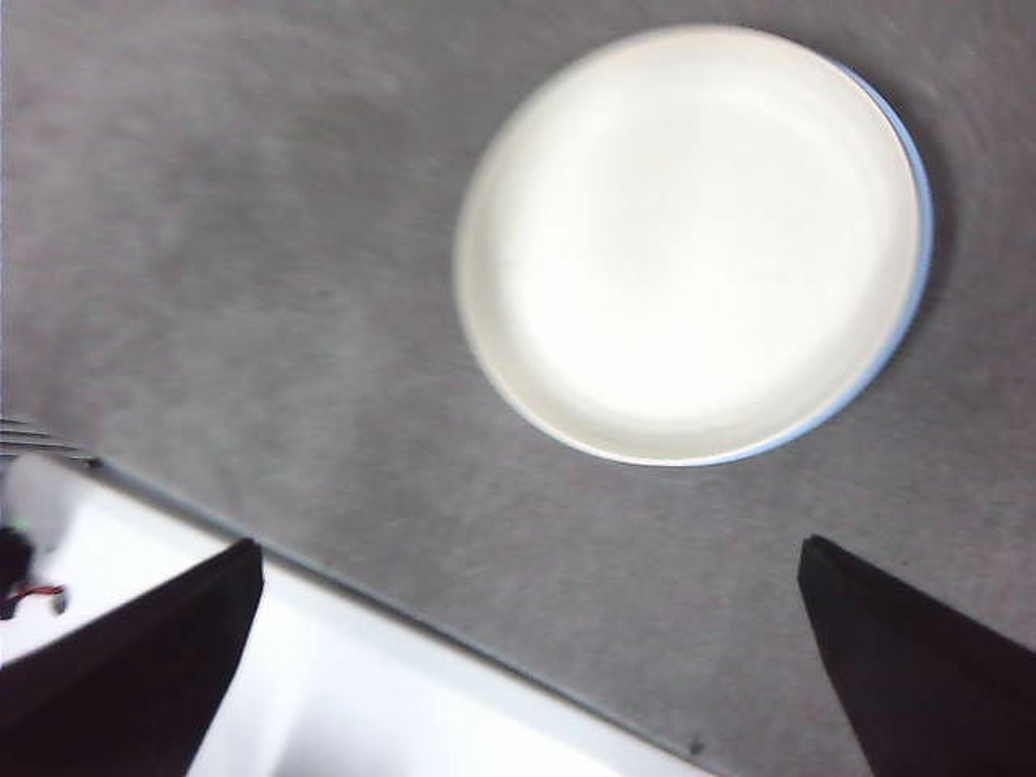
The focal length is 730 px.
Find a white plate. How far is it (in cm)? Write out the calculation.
Location: (696, 227)
Opposite edges: (457, 245), (929, 245)
Apparent size = 929 - 457 = 472 px
Actual size ~ 21.8 cm
Distance from the camera = focal length * actual size / apparent size = 730 * 21.8 / 472 = 33.7 cm
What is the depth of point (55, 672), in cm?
8.0
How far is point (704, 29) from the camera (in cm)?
35.2
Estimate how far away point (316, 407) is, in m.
0.434
